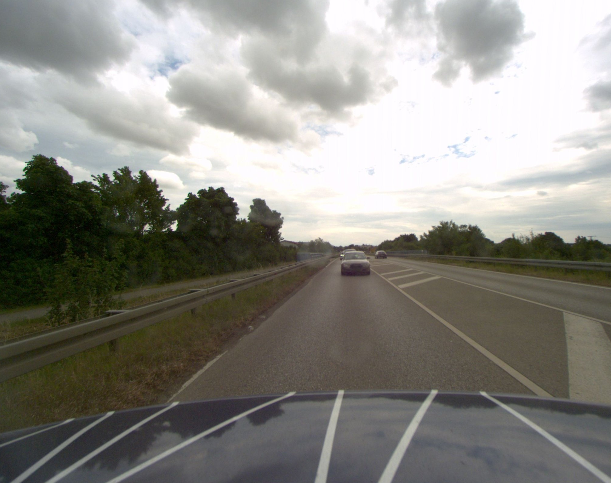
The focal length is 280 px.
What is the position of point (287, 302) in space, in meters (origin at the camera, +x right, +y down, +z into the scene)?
(-0.51, 1.98, 9.01)

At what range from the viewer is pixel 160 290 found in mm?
16977

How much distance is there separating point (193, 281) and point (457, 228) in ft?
109

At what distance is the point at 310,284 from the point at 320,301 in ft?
15.1

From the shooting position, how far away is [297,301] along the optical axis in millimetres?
9003

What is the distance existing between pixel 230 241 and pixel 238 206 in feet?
11.4

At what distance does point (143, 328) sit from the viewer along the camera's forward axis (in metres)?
4.25

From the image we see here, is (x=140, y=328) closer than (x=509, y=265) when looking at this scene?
Yes

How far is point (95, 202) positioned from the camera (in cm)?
1688

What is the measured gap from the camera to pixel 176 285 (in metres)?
18.8

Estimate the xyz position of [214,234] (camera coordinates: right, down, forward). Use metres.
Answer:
(-7.01, -0.48, 23.18)

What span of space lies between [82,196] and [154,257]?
492cm

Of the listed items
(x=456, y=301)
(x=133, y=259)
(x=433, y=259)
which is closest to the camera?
(x=456, y=301)

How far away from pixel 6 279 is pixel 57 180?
5.01 m

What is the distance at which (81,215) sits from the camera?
622 inches

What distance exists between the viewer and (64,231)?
1650 cm

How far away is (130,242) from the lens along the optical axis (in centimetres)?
1912

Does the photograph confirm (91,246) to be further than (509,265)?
Yes

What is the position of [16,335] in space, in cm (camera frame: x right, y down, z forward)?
(-902, 303, 997)

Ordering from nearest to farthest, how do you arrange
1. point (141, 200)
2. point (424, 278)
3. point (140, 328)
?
point (140, 328), point (424, 278), point (141, 200)

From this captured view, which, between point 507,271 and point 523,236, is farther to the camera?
point 523,236

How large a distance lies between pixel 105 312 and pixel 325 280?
34.2 feet

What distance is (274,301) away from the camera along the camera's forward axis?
8591mm
